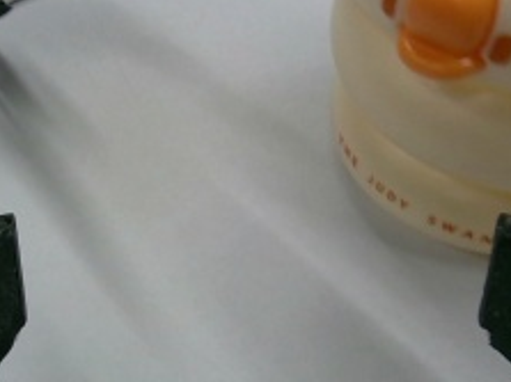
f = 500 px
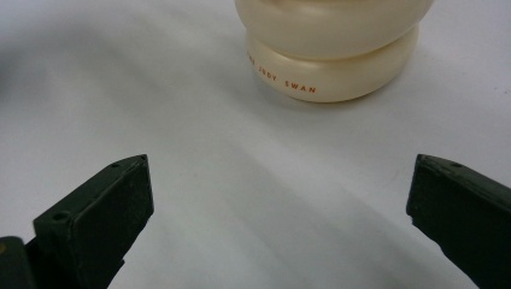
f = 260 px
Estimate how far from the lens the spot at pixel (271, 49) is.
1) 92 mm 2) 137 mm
2
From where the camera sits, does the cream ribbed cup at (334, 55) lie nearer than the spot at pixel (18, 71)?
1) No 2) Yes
2
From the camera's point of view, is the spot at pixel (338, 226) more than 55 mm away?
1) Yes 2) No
1
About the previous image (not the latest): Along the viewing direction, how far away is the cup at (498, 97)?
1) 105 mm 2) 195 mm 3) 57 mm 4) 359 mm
1
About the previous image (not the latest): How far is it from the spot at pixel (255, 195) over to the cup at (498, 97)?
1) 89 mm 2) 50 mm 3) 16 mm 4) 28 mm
1
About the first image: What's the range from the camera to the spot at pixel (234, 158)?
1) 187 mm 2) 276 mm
1
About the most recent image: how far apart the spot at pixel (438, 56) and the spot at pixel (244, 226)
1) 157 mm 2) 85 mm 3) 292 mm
1
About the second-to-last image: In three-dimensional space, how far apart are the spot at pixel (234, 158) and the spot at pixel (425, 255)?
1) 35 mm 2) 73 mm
2
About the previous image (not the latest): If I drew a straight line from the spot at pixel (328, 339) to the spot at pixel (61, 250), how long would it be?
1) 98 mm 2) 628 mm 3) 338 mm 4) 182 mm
1
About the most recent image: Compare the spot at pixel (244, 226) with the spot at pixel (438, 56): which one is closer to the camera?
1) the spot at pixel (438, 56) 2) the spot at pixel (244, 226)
2
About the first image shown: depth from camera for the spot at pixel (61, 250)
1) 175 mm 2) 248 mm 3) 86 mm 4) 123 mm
1
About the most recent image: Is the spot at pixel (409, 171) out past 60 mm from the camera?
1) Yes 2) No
1
